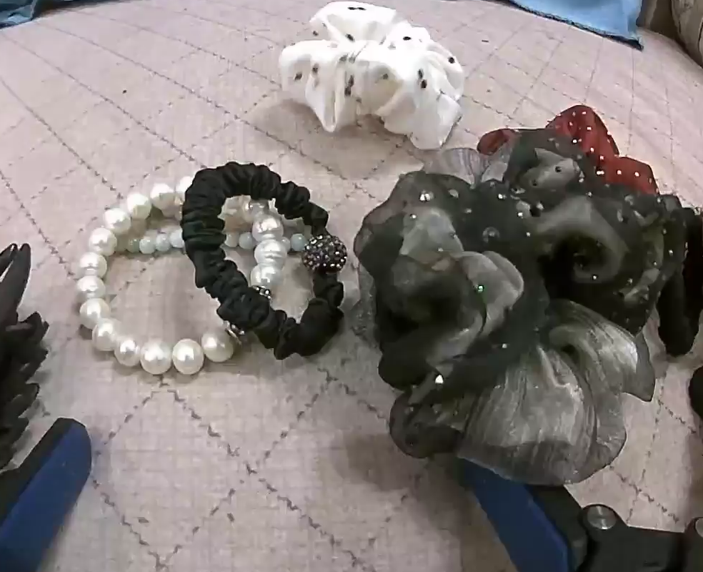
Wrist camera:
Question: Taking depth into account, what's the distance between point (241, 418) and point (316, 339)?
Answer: 0.028 meters

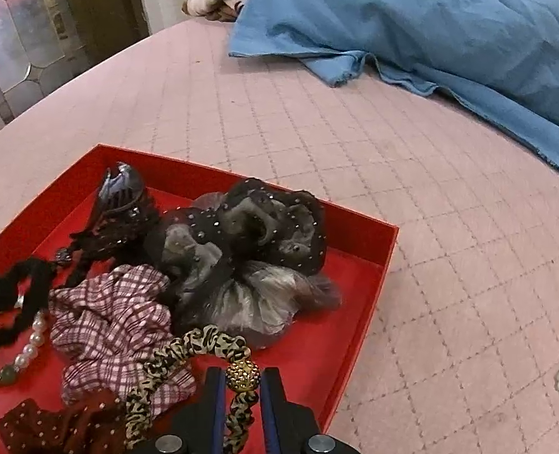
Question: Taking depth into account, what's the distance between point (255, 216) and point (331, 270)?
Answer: 0.067 meters

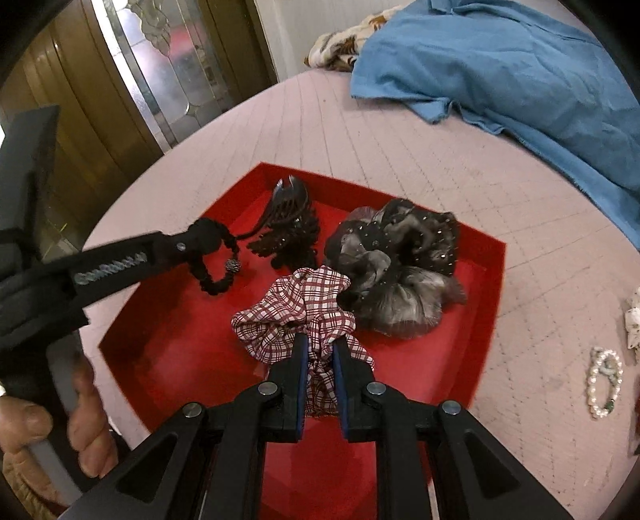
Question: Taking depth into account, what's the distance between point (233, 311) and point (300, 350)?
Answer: 0.094 meters

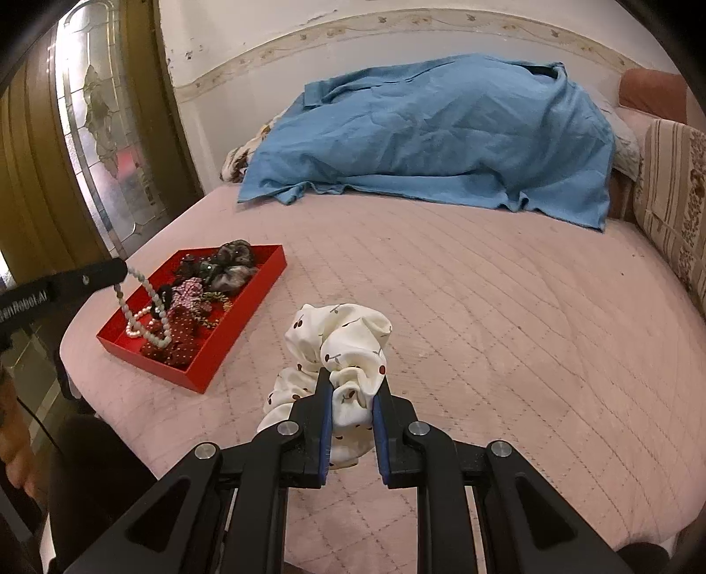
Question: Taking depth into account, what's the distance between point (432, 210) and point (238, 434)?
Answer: 0.488 meters

